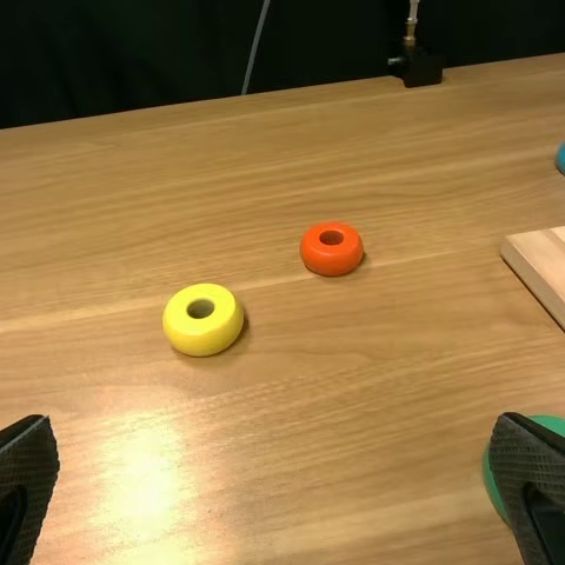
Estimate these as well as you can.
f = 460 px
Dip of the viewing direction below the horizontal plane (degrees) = 43
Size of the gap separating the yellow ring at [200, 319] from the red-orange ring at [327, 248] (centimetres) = 5.9
